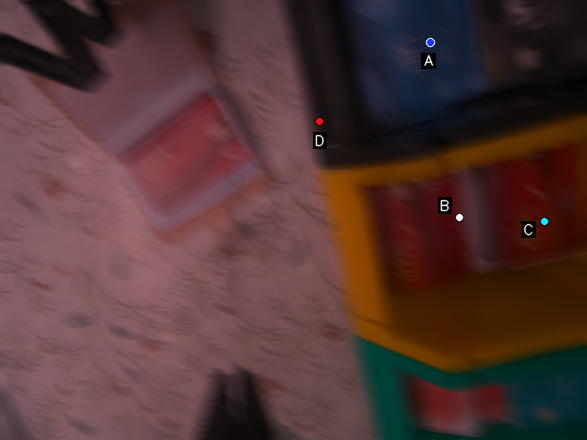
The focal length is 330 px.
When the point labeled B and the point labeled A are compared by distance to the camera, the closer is the point labeled A.
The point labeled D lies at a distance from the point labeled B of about 0.127 m.
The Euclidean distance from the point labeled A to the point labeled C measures 0.141 m.
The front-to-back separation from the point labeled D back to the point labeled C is 0.041 m.
